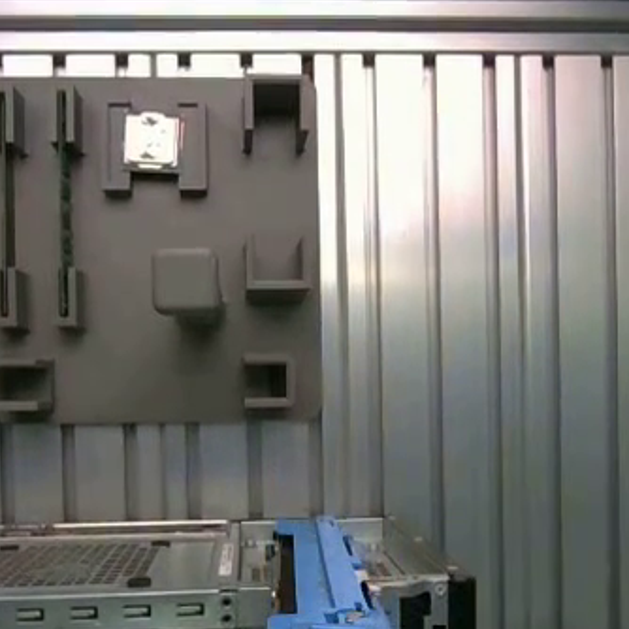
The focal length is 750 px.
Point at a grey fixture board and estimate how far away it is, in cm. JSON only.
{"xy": [155, 202], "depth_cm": 46.5}
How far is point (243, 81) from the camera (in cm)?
43.6
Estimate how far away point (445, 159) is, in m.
0.48
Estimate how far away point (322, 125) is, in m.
0.48
